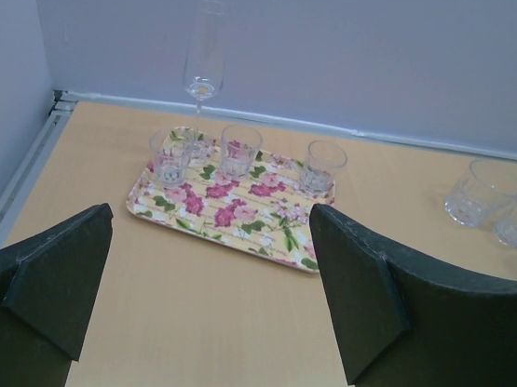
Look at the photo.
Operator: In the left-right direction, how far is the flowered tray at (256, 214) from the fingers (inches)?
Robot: 2.1 to the right
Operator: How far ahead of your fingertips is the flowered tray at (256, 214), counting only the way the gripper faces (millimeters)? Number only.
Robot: 213
